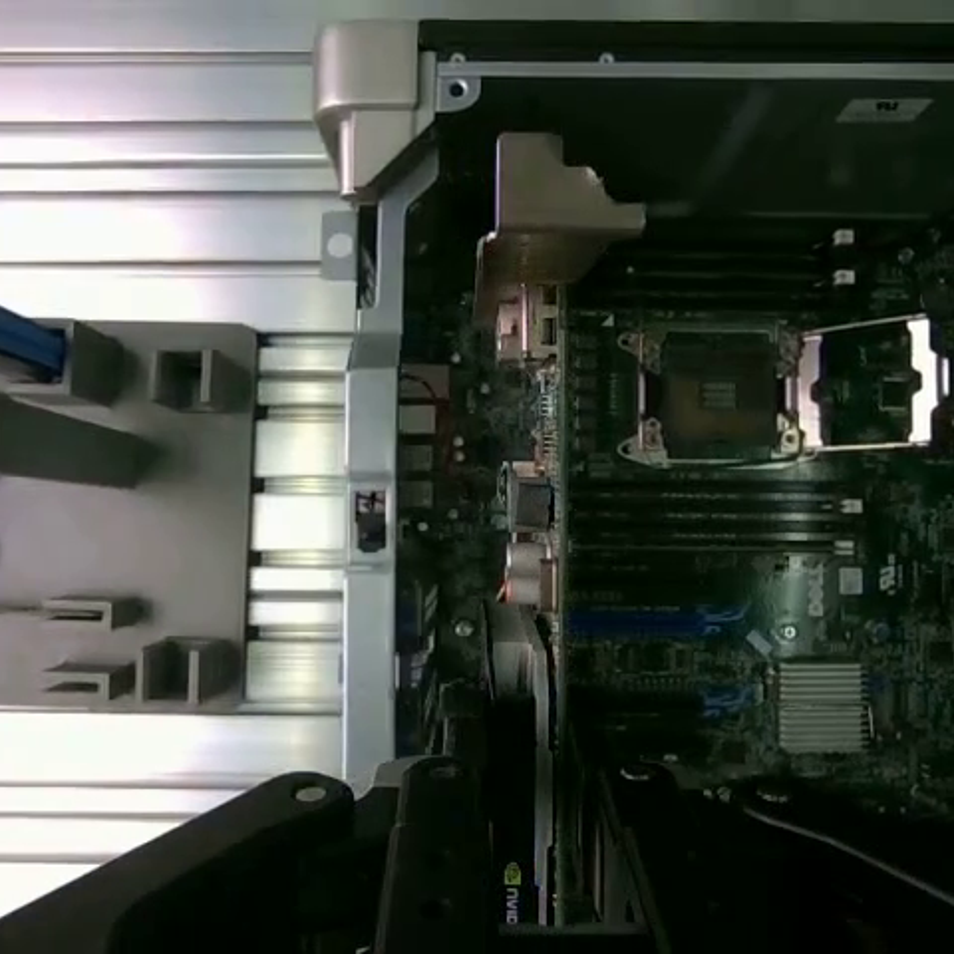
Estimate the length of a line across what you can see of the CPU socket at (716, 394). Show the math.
Actual size ≈ 7.6 cm
Endpoints: (638, 398), (785, 391)
Size in the image = √((785 − 638)² + (398 − 391)²) = 147 px
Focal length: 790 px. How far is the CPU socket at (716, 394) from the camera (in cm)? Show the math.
Depth = focal length × actual size ÷ size in the image = 790 × 7.6 ÷ 147 = 40.8 cm
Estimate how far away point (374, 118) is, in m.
0.26
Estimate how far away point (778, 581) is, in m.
0.40
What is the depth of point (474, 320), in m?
0.41
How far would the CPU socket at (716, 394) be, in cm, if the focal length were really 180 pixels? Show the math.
Depth = focal length × actual size ÷ size in the image = 180 × 7.6 ÷ 147 = 9.3 cm
